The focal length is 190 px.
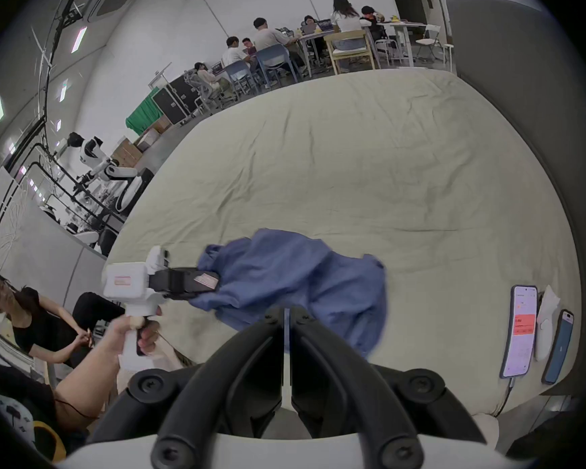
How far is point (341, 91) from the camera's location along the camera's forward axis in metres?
0.729

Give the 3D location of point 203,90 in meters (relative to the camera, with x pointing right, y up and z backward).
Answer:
(-1.797, 2.903, -2.867)

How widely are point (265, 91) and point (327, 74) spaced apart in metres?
1.237

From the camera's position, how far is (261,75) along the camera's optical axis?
9.047 ft

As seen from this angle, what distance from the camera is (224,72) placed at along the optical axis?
2969 mm

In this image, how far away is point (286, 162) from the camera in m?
0.561

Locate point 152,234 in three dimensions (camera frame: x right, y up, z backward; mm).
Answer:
(-593, -4, -666)

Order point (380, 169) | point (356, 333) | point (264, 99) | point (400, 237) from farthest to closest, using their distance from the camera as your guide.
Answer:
point (264, 99), point (380, 169), point (400, 237), point (356, 333)

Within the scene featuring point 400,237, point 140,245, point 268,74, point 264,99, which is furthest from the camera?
point 268,74

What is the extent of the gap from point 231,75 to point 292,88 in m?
2.637

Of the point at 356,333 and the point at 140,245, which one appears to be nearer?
the point at 356,333

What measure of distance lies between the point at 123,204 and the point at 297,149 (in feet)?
8.507

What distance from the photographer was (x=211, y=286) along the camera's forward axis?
286mm

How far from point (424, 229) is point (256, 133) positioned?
74.1 cm

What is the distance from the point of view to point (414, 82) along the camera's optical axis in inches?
23.90

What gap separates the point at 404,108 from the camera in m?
0.516

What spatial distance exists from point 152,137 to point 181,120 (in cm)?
240.0

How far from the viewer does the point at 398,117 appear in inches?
19.74

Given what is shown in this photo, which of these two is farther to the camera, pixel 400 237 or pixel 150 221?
pixel 150 221

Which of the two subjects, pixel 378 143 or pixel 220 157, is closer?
pixel 378 143

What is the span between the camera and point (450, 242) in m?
0.280

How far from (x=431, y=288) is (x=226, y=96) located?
4728mm

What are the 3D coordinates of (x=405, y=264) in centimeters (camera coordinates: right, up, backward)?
(19.9, -5.4, -30.0)
